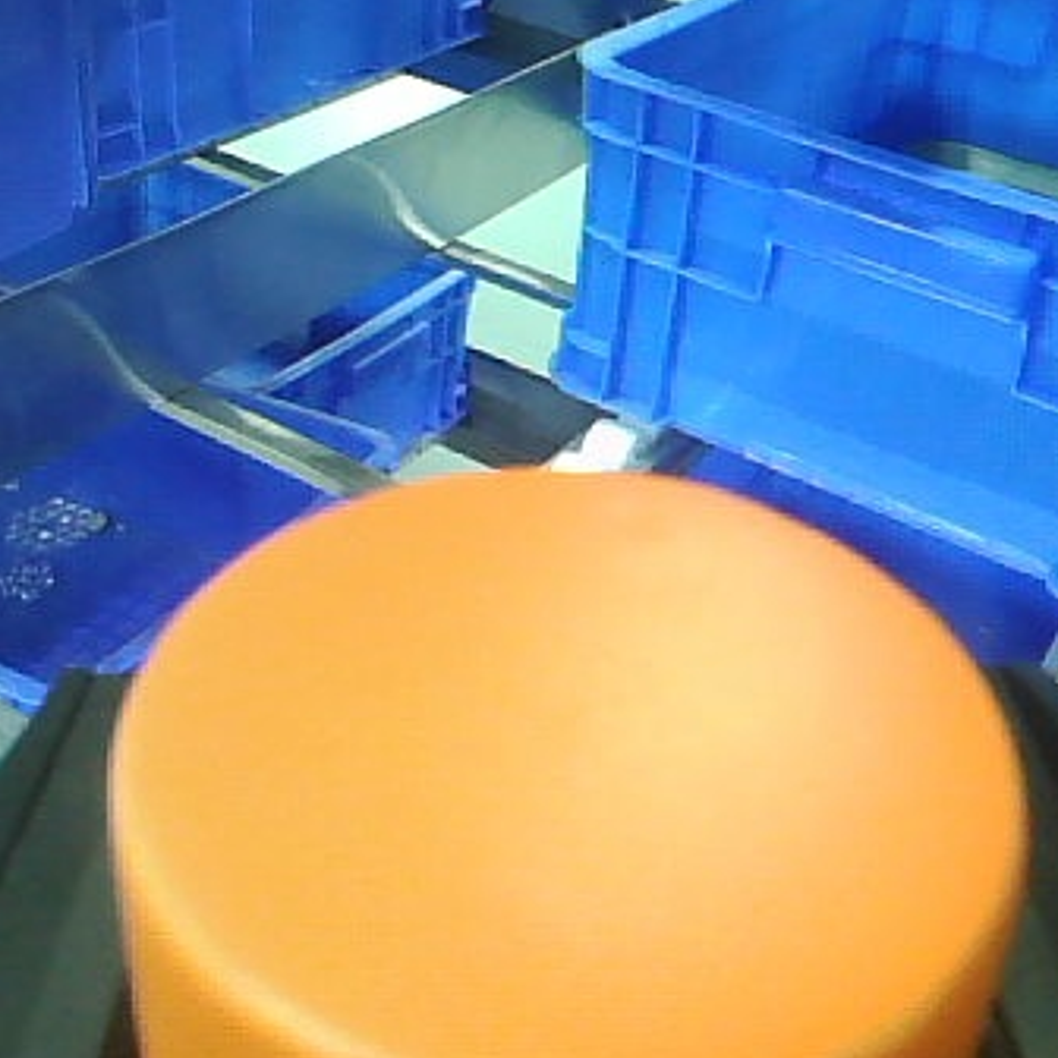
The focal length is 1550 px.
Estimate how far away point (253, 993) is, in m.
0.070
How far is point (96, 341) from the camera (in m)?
0.722
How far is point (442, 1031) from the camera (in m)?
0.068
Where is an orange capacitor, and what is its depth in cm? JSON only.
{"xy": [568, 823], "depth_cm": 7.6}
